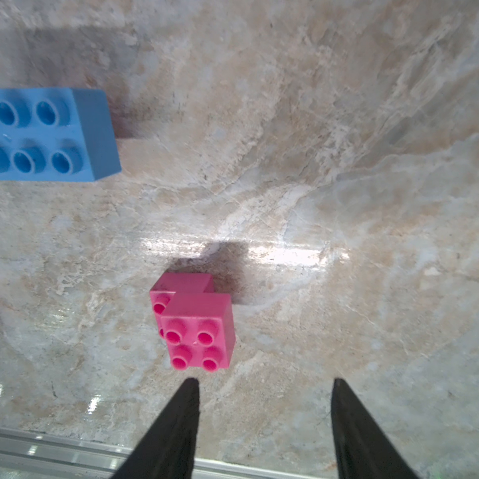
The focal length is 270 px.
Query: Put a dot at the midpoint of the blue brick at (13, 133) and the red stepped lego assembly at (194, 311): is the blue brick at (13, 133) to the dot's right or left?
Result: left
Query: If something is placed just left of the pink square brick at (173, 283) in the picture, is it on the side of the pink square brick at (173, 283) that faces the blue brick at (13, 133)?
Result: yes
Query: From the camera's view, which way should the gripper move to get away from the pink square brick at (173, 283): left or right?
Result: right
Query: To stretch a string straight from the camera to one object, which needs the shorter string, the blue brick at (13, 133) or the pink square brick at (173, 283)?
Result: the blue brick
